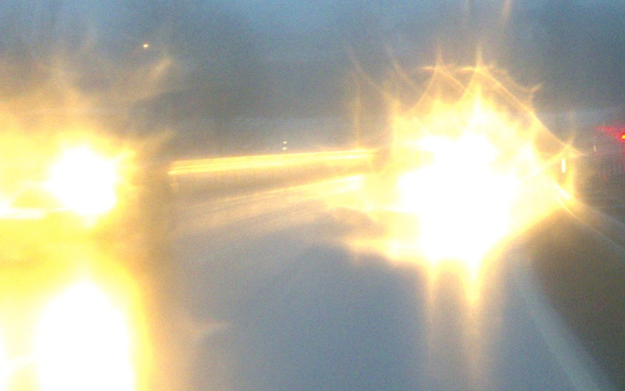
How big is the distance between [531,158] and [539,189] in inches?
17.3

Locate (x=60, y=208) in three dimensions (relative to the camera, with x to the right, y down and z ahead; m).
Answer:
(-2.65, 0.14, 19.39)

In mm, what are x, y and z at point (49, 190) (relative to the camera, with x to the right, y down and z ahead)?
(-2773, -56, 19366)

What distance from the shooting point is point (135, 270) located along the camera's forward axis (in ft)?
64.9

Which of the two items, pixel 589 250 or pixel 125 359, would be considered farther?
pixel 589 250

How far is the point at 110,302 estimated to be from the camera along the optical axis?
1952cm

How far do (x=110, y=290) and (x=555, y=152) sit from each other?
25.8 feet

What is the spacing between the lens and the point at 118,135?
844 inches

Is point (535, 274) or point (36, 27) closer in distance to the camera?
point (535, 274)

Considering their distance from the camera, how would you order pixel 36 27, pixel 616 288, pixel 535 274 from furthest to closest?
1. pixel 36 27
2. pixel 535 274
3. pixel 616 288

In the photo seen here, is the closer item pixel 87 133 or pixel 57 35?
pixel 87 133

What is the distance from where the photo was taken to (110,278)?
19554 millimetres

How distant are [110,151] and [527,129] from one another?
759 centimetres

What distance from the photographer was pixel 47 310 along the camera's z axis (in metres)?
19.4

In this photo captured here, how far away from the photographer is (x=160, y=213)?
20.4 m

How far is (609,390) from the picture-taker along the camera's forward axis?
1063cm

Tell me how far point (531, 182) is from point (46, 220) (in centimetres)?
826

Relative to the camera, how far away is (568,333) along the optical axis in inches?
533

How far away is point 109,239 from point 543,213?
7668 mm

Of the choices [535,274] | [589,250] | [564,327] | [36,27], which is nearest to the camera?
[564,327]

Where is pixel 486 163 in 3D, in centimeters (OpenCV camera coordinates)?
(606, -110, 6399)

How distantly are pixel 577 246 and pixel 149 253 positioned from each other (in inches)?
283

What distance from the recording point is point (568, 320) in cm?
1451
